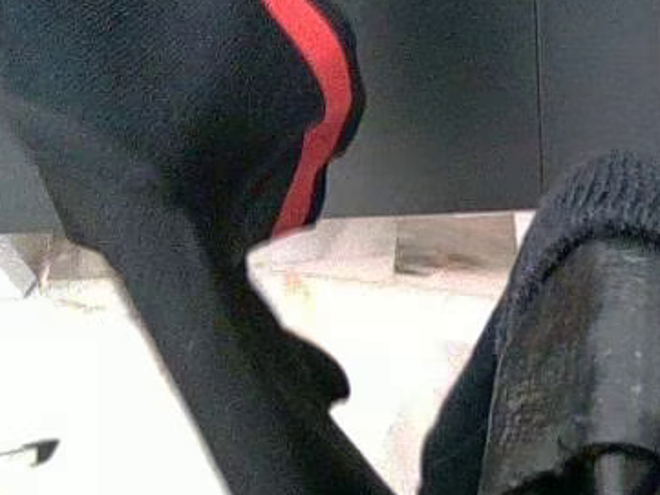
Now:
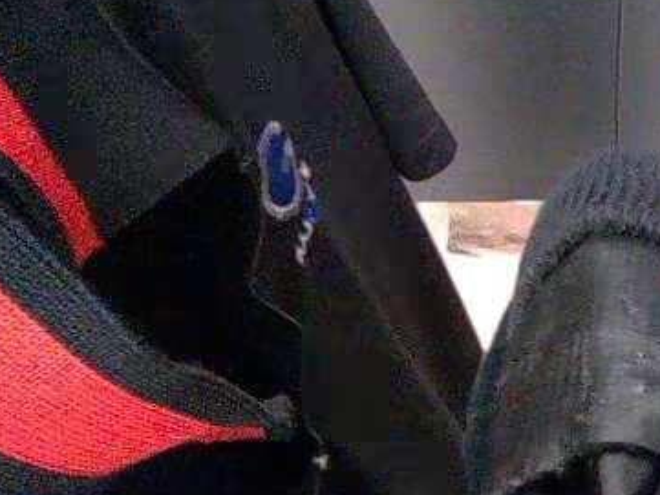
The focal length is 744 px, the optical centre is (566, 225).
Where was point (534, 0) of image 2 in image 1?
[463, 32]
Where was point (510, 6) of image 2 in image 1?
[442, 37]
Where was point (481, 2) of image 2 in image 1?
[416, 35]
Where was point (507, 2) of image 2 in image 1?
[439, 34]
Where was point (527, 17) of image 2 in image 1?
[457, 47]
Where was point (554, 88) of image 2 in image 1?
[485, 110]
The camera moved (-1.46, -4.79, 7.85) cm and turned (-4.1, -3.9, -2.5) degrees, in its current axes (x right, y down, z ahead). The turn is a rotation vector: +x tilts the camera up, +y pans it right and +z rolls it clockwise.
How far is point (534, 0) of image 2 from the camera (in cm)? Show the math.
Same point in image 1: (463, 32)
Lens distortion: small
Without the rotation = (463, 32) rotated by (4.1, 3.9, 2.5) degrees = (522, -28)
Shift in y = -28 - 0 = -28 px
Pixels from centre = -28 - 225 = -253 px
Depth = (focal length * move down - pixels from centre * move ahead) / shift = (744 * (-4.79) - (-253) * 7.85) / (-28) = (-3563.76 - (-1986.05)) / (-28) = -1577.71 / (-28) = 56.3 cm
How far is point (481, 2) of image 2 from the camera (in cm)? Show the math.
Same point in image 1: (416, 35)
Lens distortion: small
Without the rotation = (416, 35) rotated by (4.1, 3.9, 2.5) degrees = (475, -26)
Shift in y = -26 - 2 = -28 px
Pixels from centre = -26 - 225 = -251 px
Depth = (focal length * move down - pixels from centre * move ahead) / shift = (744 * (-4.79) - (-251) * 7.85) / (-28) = (-3563.76 - (-1970.35)) / (-28) = -1593.41 / (-28) = 56.9 cm
